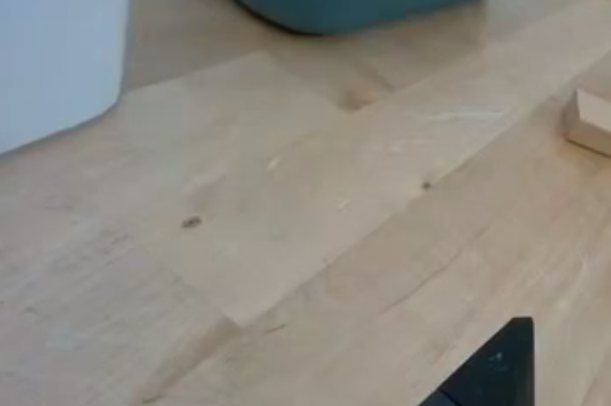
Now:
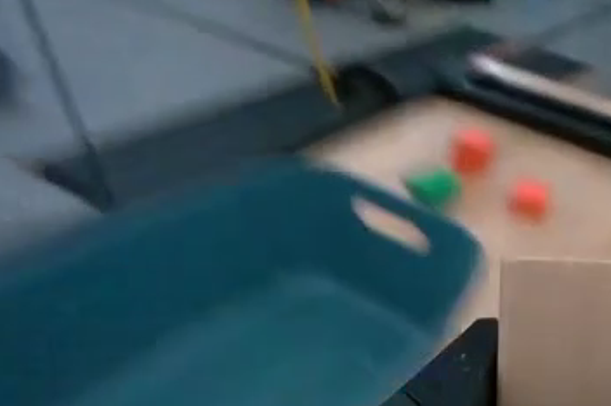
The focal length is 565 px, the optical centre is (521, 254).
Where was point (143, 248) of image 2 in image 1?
out of view
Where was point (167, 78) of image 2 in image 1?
out of view
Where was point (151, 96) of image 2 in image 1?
out of view
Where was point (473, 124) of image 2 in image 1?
out of view
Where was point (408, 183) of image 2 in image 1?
out of view
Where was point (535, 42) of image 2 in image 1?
out of view
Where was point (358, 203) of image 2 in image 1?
out of view
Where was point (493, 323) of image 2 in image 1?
on the gripper
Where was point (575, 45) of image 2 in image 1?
out of view
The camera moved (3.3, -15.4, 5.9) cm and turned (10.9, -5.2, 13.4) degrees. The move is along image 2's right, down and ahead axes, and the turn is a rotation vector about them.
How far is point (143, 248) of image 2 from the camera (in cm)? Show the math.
Match in image 1: out of view, so can't triangulate
Depth ≈ 26.6 cm
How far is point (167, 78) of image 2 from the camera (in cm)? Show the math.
Match in image 1: out of view, so can't triangulate
Depth ≈ 262.1 cm
